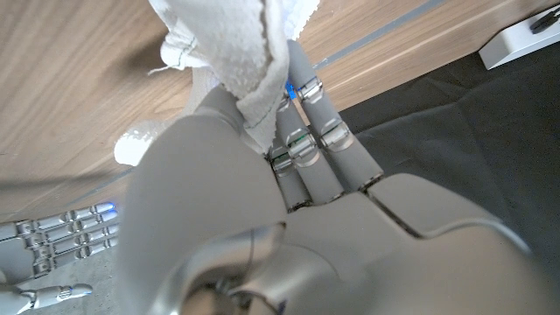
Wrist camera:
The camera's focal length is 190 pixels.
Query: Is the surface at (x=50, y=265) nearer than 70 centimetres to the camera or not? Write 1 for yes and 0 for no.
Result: 1
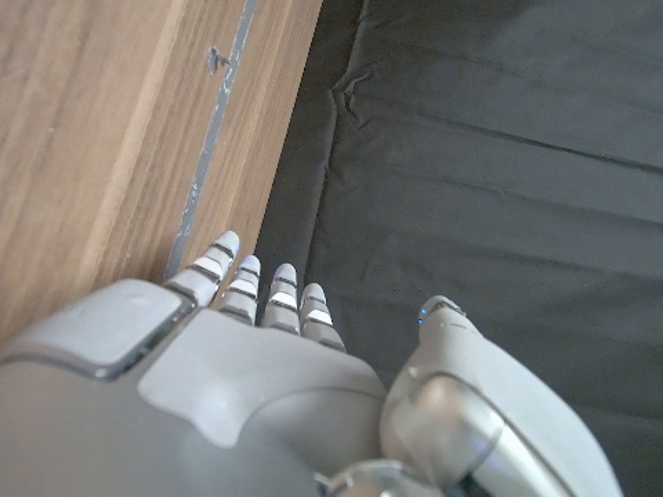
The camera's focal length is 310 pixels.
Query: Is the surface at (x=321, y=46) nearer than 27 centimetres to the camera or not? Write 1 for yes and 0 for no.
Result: 0
